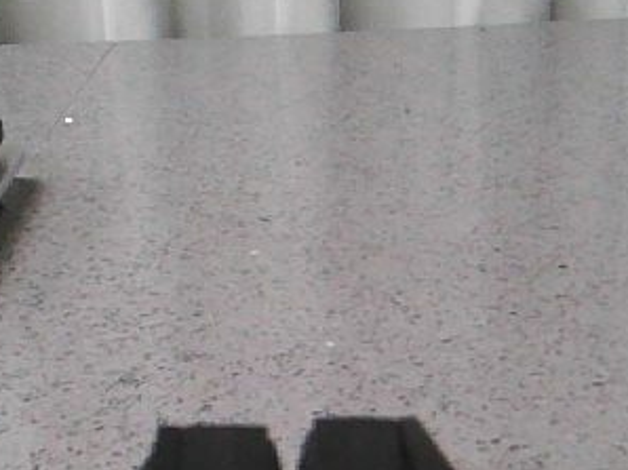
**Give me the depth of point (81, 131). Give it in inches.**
Looks like 22.4 inches.

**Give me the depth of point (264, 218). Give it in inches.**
Looks like 17.6 inches.

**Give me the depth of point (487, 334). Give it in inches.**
Looks like 13.7 inches.

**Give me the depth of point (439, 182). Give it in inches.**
Looks like 18.9 inches.

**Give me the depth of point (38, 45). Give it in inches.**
Looks like 30.3 inches.

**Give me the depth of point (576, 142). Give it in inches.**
Looks like 20.7 inches.

